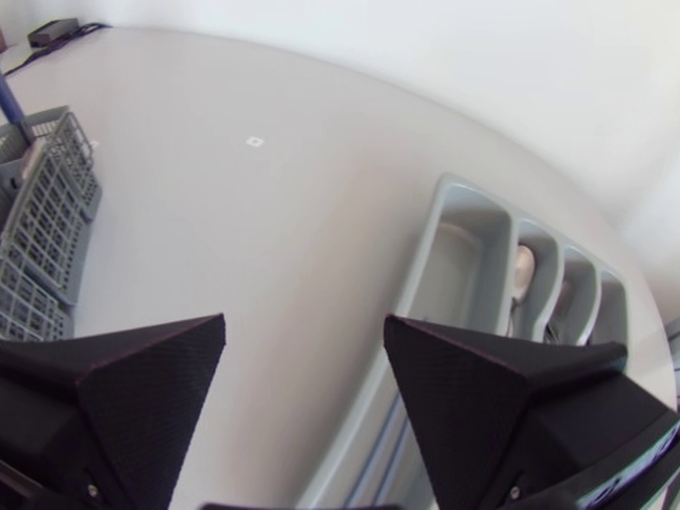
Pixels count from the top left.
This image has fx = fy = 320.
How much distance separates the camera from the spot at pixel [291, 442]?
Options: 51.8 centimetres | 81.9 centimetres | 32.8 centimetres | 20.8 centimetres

20.8 centimetres

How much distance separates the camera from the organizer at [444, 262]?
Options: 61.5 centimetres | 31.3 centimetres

31.3 centimetres

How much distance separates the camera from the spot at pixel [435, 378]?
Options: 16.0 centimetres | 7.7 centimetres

7.7 centimetres

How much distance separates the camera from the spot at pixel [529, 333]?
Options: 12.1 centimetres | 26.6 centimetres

26.6 centimetres

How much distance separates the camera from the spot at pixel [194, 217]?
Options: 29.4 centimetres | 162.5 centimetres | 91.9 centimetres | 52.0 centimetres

29.4 centimetres

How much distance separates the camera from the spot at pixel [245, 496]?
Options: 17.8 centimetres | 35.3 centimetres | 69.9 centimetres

17.8 centimetres

